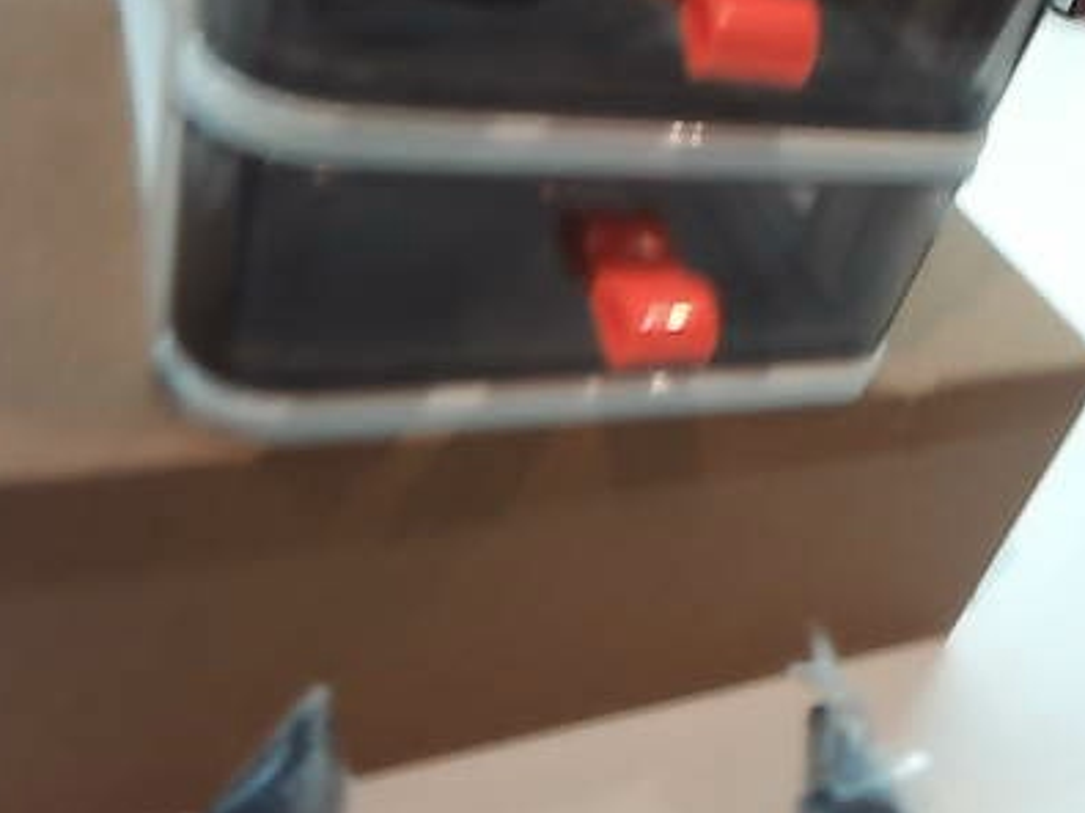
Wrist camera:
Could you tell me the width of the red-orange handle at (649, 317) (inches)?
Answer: Looks like 0.8 in.
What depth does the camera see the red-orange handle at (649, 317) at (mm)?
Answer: The depth is 191 mm.
